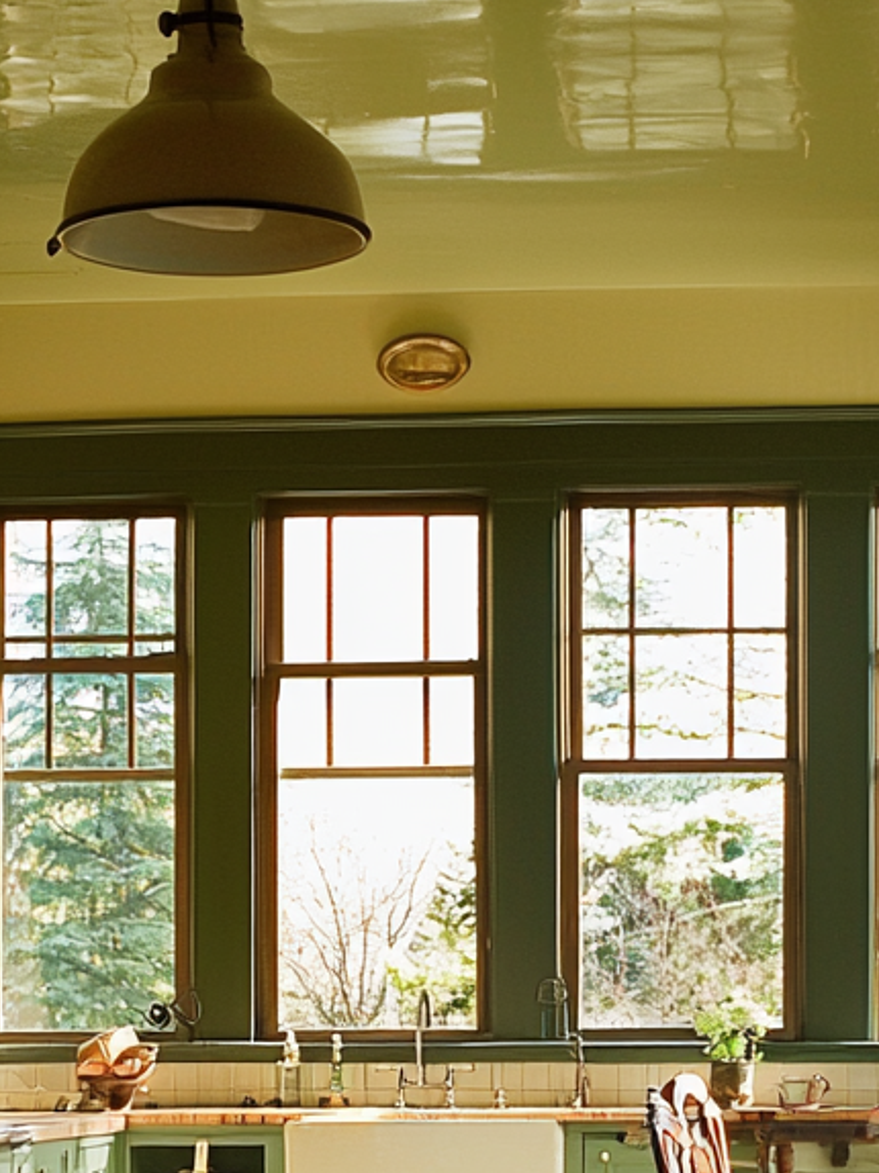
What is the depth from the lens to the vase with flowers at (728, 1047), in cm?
813.3
